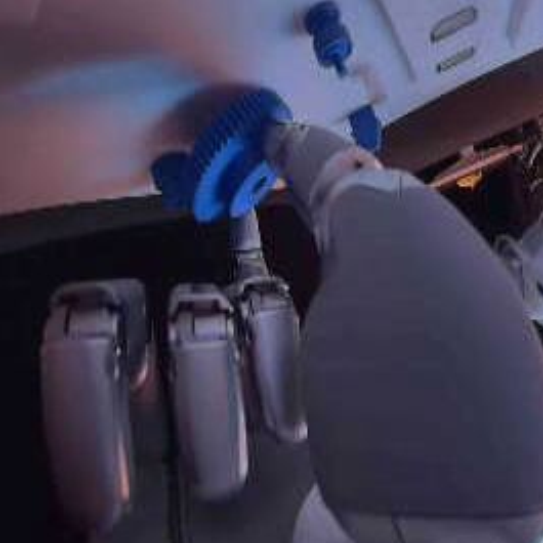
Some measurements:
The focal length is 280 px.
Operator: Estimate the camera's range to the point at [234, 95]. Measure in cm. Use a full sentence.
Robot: Relative to the camera, the point at [234, 95] sits at a depth of 11.4 centimetres.
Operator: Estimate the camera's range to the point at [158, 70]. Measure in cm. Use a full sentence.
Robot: From where the picture was taken, the point at [158, 70] is about 8.2 centimetres away.
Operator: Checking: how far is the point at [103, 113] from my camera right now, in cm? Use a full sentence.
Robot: The range from the camera to the point at [103, 113] is 8.9 centimetres.
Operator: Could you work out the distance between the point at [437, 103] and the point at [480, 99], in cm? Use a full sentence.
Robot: The direct distance between the point at [437, 103] and the point at [480, 99] works out to 6.9 centimetres.
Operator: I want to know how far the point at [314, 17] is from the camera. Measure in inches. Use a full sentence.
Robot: The point at [314, 17] has a depth from the camera of 3.1 inches.
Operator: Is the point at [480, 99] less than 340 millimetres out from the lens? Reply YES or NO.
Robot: YES
